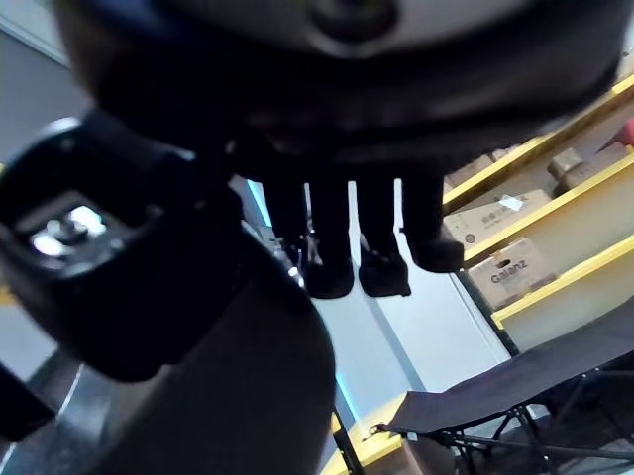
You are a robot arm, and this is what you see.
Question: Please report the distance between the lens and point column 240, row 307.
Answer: approx. 6.0 cm

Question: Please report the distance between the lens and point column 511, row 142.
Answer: approx. 5.5 cm

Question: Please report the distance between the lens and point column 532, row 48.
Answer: approx. 4.1 cm

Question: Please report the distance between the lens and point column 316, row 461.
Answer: approx. 7.3 cm

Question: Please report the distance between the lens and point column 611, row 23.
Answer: approx. 4.1 cm

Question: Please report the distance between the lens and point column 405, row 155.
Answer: approx. 5.4 cm

